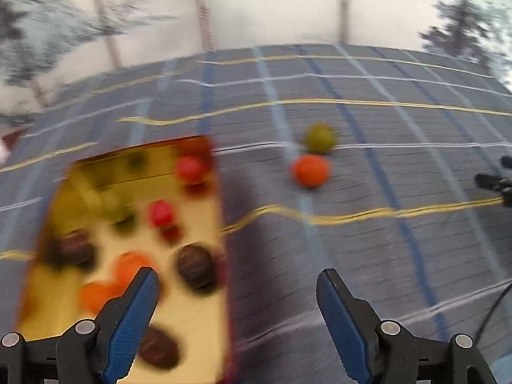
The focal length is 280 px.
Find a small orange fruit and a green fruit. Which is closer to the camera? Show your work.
Small orange fruit: at (309, 171), depth ≈ 26.6 cm
Green fruit: at (319, 137), depth ≈ 29.9 cm
Depths: 26.6 < 29.9
Closer: small orange fruit
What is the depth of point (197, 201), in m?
0.292
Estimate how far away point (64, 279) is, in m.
0.236
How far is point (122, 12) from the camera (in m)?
0.856
